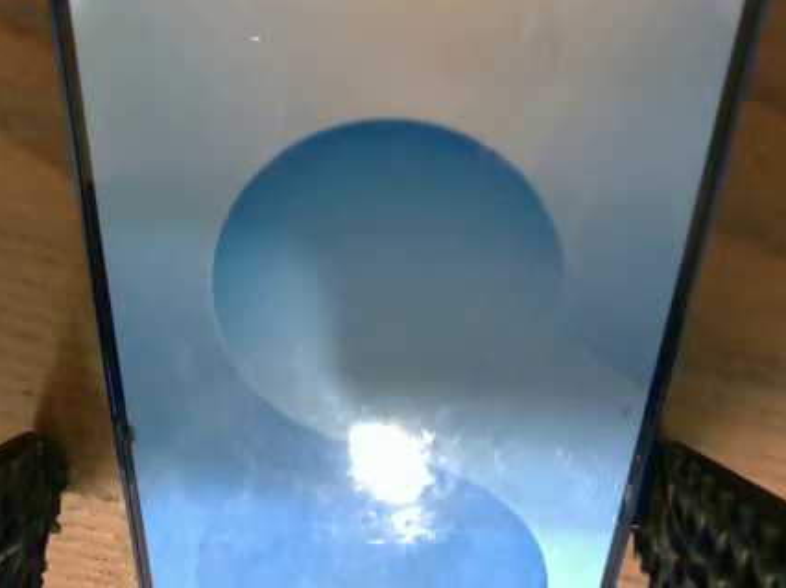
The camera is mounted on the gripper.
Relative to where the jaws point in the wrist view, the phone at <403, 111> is 2.2 inches up.
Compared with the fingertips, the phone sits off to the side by 0.3 inches right.
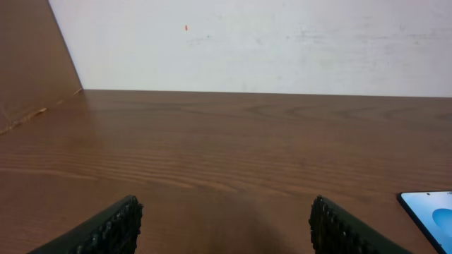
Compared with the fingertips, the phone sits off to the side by 9.7 inches right.
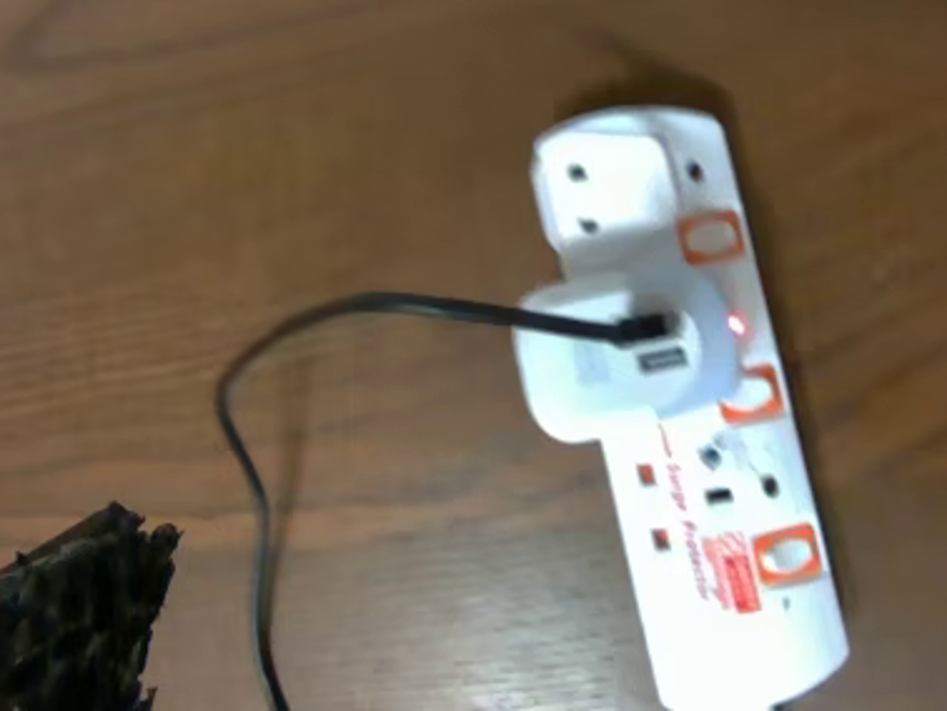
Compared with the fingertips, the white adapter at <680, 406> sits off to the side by 1.8 inches right.
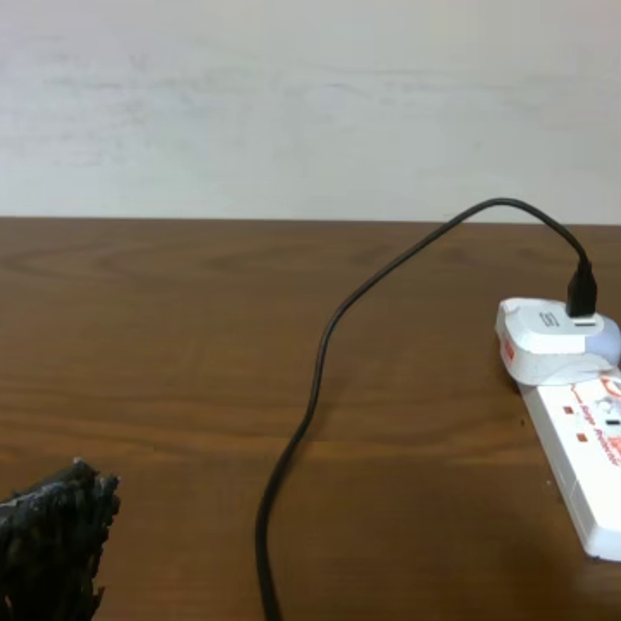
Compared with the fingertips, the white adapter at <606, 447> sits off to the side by 5.0 inches right.
